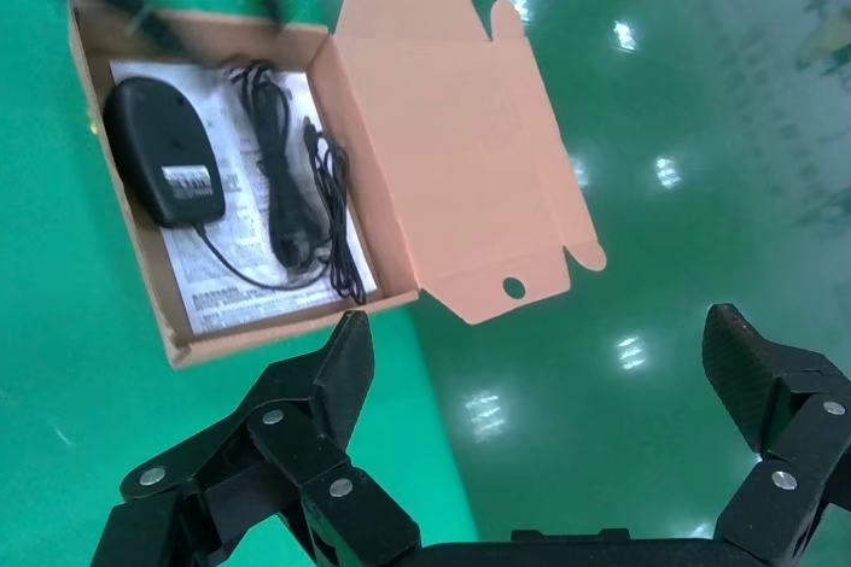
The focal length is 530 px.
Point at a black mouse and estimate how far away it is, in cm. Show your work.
Location: (164, 150)
Edge pixels: (137, 77), (186, 225)
Size in pixels = √((186 − 137)² + (225 − 77)²) = 156 px
Real size ≈ 11.2 cm
Distance = focal length × real size / size in pixels = 530 × 11.2 / 156 = 38.1 cm
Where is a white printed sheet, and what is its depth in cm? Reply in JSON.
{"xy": [223, 296], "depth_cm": 38.6}
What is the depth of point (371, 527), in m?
0.08
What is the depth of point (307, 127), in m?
0.45
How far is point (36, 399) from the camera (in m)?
0.31
